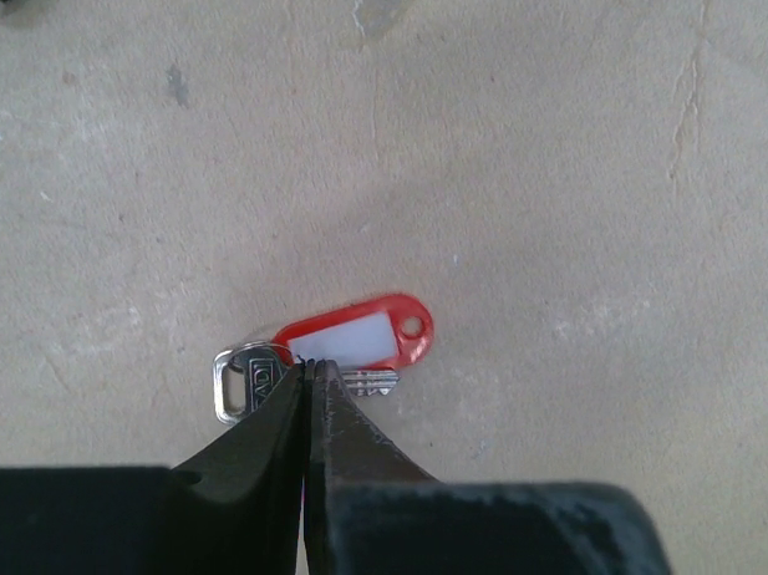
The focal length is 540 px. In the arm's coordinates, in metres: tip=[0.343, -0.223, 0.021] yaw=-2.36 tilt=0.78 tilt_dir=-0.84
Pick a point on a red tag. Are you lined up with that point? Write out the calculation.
Red tag: pixel (355, 339)
Where the gripper would land, going straight down: (314, 364)
Offset right in the picture ≈ 0.011 m
Offset up in the picture ≈ 0.007 m
Picture right, in the arm's axes = (cos(yaw), sin(yaw)) = (cos(-2.36), sin(-2.36)) = (-0.710, -0.704)
Picture up, in the arm's axes = (-sin(yaw), cos(yaw)) = (0.704, -0.710)
Move = offset right × picture right + offset up × picture up = 0.011 × (-0.710, -0.704) + 0.007 × (0.704, -0.710) = (-0.003, -0.013) m
Goal = tip + move = (0.343, -0.223) + (-0.003, -0.013) = (0.340, -0.236) m
Distance to move = √((-0.003)² + (-0.013)²) = 0.013 m
Lined up (within 0.02 m)? 0.013 < 0.02, so yes
